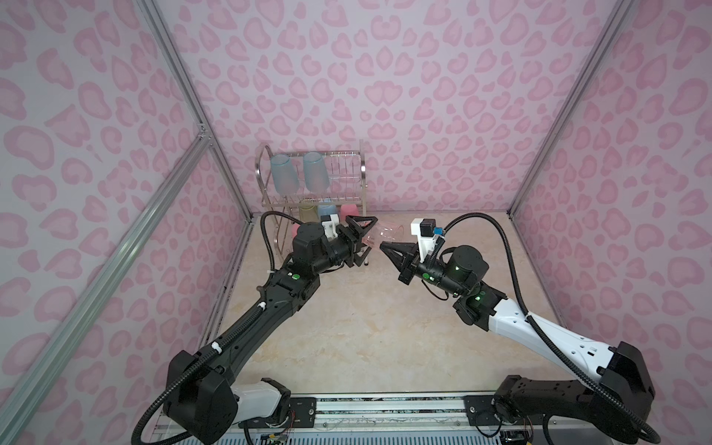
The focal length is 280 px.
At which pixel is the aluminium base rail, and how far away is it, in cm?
(338, 415), 75.9 cm
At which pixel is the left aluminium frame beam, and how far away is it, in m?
(203, 139), 0.907 m
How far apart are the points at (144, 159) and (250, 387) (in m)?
0.62
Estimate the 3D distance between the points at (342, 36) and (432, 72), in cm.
28.3
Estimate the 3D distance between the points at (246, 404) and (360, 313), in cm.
46.1
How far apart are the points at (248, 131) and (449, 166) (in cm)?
75.5
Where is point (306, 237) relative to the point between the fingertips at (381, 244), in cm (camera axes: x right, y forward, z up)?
-15.7, -10.5, 1.7
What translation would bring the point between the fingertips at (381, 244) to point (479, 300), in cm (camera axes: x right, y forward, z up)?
19.4, -9.8, -11.0
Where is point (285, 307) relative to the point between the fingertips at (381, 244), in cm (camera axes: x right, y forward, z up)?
-18.8, -14.1, -11.3
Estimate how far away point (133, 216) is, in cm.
67.8
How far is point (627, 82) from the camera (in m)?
0.72
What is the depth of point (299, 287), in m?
0.55
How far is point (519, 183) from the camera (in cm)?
115.8
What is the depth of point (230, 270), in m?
1.09
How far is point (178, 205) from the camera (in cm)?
84.1
